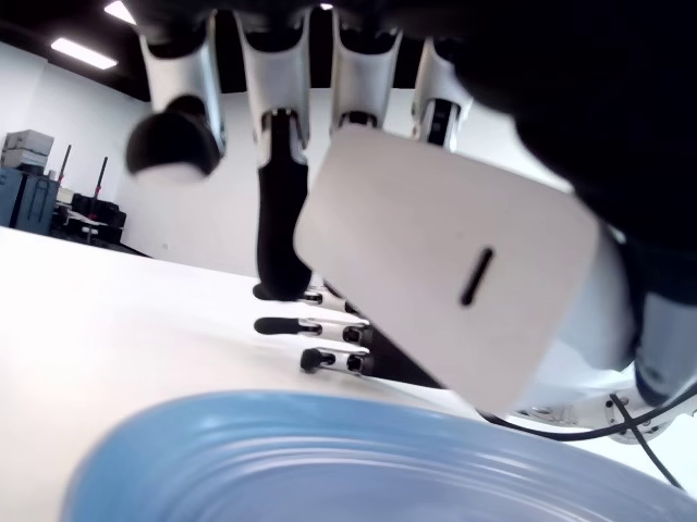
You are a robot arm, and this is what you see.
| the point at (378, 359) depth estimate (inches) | 11.1 |
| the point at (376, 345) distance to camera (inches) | 11.1 |
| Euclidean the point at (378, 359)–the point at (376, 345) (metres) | 0.009 |
